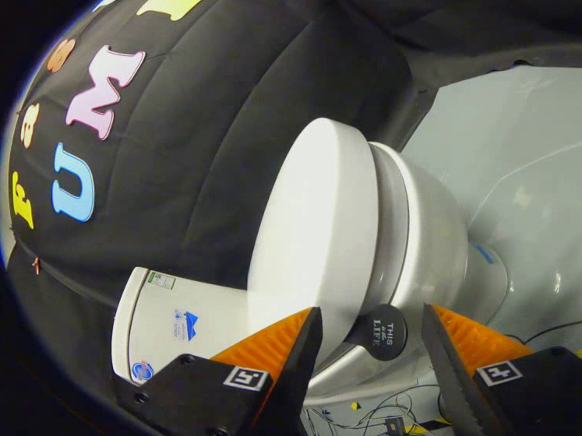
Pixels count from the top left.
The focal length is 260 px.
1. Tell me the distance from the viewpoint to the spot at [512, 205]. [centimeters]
27.0 cm
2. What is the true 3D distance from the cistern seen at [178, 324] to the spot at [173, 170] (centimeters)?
51.3 cm
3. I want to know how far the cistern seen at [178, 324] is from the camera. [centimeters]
37.8 cm
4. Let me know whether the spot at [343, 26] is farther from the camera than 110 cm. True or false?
false
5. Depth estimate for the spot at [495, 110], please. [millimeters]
339 mm
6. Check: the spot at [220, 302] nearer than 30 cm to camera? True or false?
false
